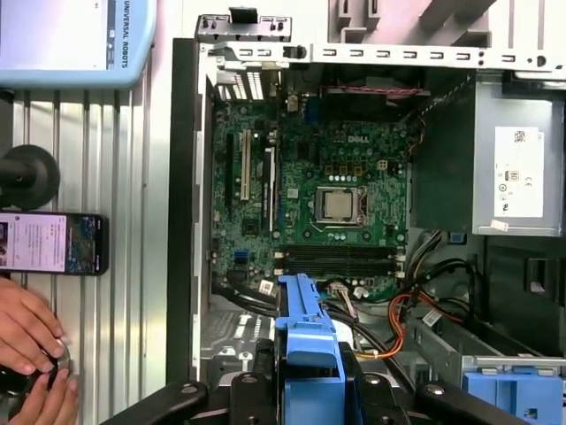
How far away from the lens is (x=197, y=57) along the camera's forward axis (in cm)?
28.5

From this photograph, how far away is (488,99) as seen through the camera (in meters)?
0.300

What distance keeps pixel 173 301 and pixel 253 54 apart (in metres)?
0.211

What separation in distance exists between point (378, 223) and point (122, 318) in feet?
1.170

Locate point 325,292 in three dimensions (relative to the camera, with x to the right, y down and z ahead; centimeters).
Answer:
(5.1, 9.2, 42.6)

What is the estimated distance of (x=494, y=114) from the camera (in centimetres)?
30.0

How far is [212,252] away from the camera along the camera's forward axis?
432 millimetres

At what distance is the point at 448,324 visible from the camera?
0.412m

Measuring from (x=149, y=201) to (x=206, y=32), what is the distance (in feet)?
0.749

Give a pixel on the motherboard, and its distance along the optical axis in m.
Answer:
(327,204), 0.435 m

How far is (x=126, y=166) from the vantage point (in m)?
0.456

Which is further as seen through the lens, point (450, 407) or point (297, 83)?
point (297, 83)

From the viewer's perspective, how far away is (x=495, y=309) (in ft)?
1.395

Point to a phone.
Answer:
(54, 244)

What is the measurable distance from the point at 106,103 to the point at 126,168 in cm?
8.9

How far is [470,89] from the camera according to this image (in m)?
0.307

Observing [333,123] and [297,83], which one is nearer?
[297,83]

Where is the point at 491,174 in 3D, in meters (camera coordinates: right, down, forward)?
(0.180, -0.036, 0.300)

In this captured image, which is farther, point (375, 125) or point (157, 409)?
point (375, 125)
